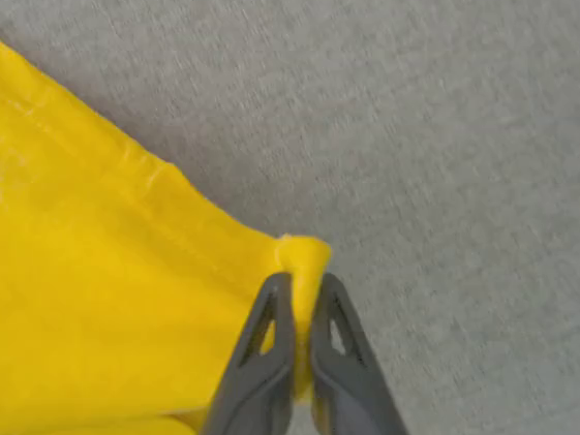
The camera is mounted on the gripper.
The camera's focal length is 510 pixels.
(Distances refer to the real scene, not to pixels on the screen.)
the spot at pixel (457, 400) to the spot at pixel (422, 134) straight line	0.081 m.
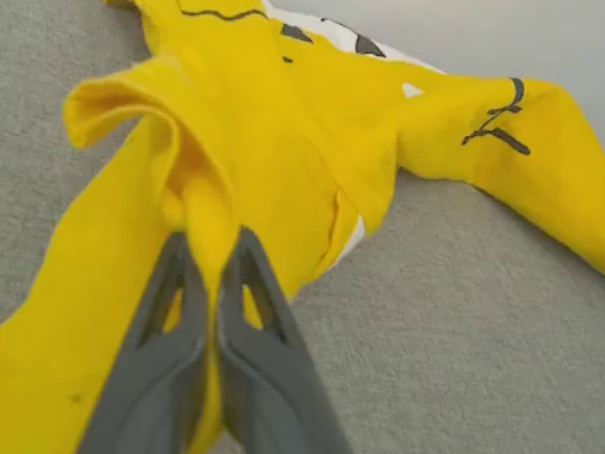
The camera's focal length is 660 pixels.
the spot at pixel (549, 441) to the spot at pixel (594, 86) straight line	0.368 m.
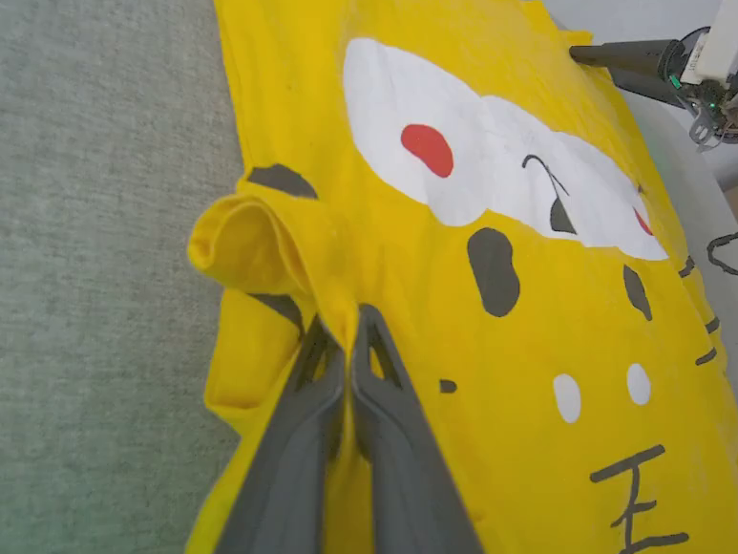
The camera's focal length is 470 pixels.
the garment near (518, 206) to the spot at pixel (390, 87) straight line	0.073 m.
